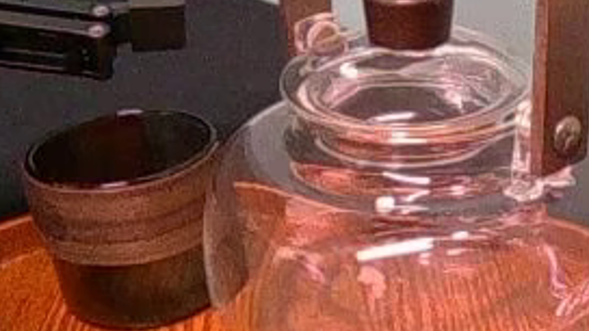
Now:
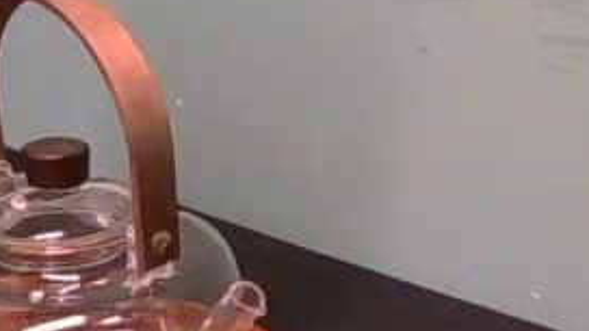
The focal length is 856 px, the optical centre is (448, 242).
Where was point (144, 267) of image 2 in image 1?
[538, 169]
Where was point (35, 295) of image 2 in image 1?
[377, 201]
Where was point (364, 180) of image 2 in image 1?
out of view
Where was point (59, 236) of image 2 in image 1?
[408, 119]
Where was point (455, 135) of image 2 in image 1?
out of view
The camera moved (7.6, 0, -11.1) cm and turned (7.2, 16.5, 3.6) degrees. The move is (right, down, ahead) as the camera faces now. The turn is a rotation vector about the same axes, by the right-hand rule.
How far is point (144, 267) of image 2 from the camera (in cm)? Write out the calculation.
Same point in image 1: (538, 169)
Lens distortion: small
Corrected for the turn = (538, 169) rotated by (-7.2, -16.5, -3.6) degrees = (288, 280)
Parallax in x = 288 - 144 = 144 px
Pixels from centre = 288 - 448 = -160 px
Depth = (focal length * move right - pixels from centre * move ahead) / parallax = (856 * 7.6 - (-160) * (-11.1)) / 144 = (6505.6 - 1776) / 144 = 4729.6 / 144 = 32.8 cm
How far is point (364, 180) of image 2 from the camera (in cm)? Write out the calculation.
Same point in image 1: out of view, so can't triangulate
Depth by eye ≈ 53.2 cm
